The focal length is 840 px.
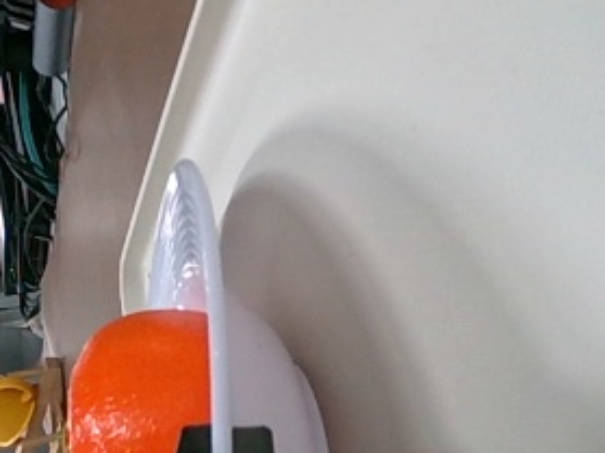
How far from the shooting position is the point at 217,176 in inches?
11.68

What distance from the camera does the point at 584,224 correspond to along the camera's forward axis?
4.93 inches

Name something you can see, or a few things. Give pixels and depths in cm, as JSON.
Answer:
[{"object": "orange", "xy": [142, 421], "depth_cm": 20.5}]

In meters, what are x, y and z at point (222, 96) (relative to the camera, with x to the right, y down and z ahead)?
(-0.027, -0.044, 0.279)

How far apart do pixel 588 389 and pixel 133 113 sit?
35.1 cm

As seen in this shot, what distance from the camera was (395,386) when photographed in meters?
0.191

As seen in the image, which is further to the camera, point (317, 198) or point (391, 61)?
point (317, 198)

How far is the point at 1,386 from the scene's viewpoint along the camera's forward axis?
0.948 metres

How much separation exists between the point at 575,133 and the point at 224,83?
16.9cm

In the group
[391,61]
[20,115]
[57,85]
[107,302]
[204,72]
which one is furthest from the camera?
[20,115]

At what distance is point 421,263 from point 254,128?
0.321 feet

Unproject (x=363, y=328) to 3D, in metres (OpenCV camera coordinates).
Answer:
(0.014, 0.024, 0.202)

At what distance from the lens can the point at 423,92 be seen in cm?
16.1

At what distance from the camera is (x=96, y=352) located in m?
0.227

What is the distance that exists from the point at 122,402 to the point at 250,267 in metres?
0.077

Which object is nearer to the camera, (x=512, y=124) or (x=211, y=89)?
(x=512, y=124)

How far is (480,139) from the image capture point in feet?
0.482

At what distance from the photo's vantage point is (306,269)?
0.231 metres
